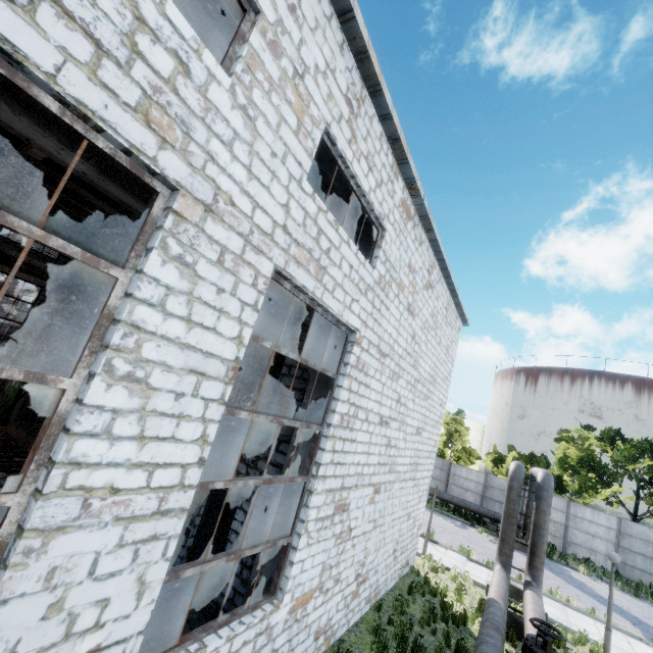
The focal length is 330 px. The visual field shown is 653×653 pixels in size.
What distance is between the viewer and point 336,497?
7.07 m

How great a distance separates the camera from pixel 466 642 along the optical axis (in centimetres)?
954

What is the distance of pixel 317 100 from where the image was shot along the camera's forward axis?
16.3 feet

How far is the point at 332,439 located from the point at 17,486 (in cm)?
483

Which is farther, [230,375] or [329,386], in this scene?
[329,386]

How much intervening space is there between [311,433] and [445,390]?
31.6 ft

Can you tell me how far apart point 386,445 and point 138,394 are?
296 inches

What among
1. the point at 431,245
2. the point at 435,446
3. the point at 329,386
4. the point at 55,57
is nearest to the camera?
the point at 55,57

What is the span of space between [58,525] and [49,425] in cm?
86

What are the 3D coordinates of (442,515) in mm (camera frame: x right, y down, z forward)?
(8756, 14311, 24688)

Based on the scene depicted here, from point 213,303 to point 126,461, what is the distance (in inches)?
72.3

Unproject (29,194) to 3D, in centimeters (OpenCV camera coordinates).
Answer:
(-1440, -640, 1581)

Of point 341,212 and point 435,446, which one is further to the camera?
point 435,446

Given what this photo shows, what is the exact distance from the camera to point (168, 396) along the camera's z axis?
3.51 m

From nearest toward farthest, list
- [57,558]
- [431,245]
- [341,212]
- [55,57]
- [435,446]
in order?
[55,57], [57,558], [341,212], [431,245], [435,446]

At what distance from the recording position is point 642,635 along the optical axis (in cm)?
1382

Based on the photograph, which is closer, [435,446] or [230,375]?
[230,375]

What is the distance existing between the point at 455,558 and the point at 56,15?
69.8 ft

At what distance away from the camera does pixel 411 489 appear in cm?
1210

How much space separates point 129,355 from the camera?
10.2 ft

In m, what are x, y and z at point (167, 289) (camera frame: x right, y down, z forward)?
(-1.63, -0.38, 3.35)

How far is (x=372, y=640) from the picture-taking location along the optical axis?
8406mm

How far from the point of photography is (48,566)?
109 inches
